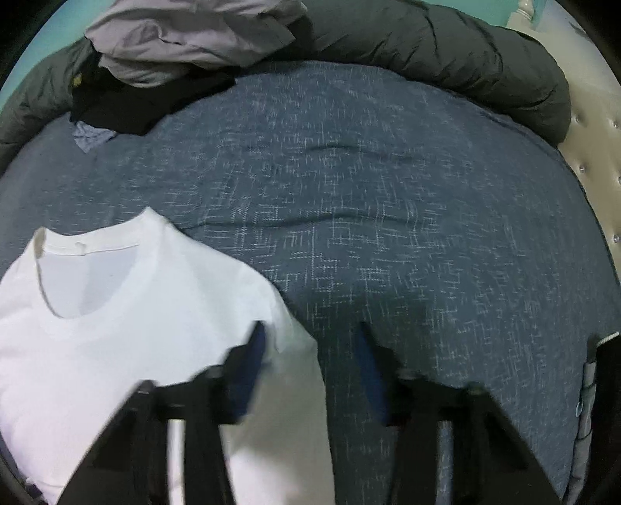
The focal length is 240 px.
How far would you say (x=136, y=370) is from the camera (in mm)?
111

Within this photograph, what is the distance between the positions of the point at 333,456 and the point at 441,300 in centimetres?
12.8

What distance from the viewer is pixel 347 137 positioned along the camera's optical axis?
8.60 inches

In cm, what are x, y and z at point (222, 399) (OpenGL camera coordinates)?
(-3.2, -4.7, -7.1)

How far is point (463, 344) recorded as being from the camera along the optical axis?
141mm

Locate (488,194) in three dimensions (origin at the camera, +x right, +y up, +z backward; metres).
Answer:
(0.200, 0.081, -0.207)

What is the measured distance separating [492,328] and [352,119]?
256 millimetres

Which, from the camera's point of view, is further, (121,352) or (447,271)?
(447,271)

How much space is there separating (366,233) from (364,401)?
11.6 cm

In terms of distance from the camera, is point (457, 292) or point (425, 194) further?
point (425, 194)

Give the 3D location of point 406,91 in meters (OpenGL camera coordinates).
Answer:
(0.155, 0.286, -0.291)

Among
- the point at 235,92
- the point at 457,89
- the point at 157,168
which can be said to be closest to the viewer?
the point at 157,168

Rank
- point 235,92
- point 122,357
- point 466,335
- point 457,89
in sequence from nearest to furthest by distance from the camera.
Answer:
point 122,357, point 466,335, point 235,92, point 457,89

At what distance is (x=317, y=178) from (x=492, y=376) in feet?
0.71

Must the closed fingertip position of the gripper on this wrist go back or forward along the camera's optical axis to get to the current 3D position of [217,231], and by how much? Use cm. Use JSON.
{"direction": "forward", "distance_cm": 3.4}

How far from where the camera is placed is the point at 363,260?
163mm

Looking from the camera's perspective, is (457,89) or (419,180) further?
(457,89)

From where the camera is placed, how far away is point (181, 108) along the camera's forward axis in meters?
0.24

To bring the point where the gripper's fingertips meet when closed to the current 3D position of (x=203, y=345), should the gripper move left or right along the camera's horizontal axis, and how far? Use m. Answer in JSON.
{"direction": "left", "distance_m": 0.064}

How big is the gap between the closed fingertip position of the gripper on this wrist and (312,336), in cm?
1.1

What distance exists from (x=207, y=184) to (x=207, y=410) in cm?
17.6

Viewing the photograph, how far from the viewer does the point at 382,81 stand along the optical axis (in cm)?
29.5

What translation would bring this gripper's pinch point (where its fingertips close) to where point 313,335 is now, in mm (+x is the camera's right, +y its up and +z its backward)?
(0, -5, -10)

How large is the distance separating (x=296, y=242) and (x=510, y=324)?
7.60 inches

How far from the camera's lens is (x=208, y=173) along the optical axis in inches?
7.36

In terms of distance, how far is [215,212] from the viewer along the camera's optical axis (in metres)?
0.17

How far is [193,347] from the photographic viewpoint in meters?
0.12
